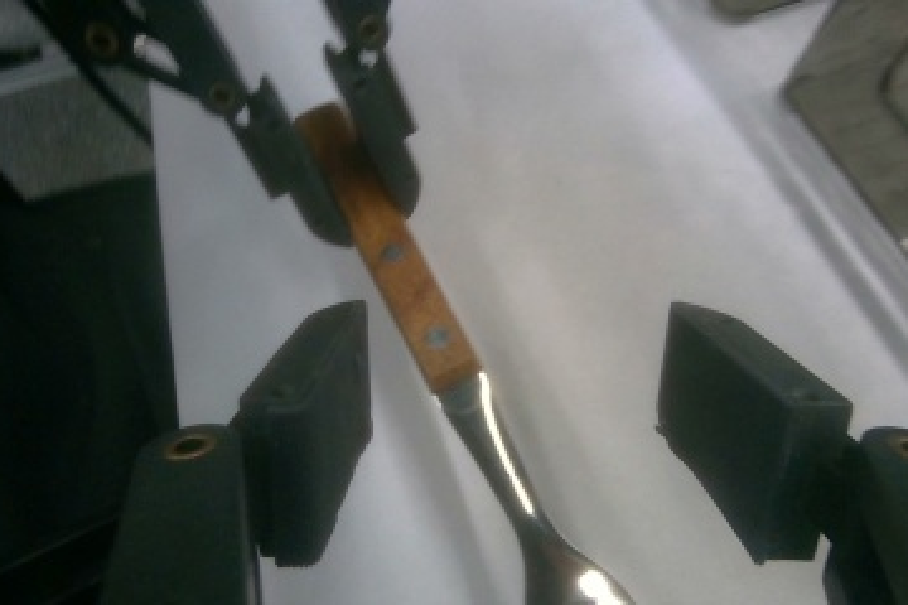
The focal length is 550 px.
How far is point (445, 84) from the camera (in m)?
0.22
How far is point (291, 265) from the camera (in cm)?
19.0
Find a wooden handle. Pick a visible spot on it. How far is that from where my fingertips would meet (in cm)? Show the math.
Where the fingertips would meet: pixel (509, 334), depth ~ 11.2 cm
Wooden handle: pixel (389, 253), depth ~ 13.9 cm
Ahead = object depth - fingertip depth = 13.9 - 11.2 = 2.7 cm
Right of the fingertips ~ -2.8 cm
Down from the fingertips ~ -1.9 cm
Distance = sqrt(ahead**2 + right**2 + down**2) = sqrt(2.7**2 + (-2.8)**2 + (-1.9)**2) = 4.3 cm
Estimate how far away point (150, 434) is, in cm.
21.4
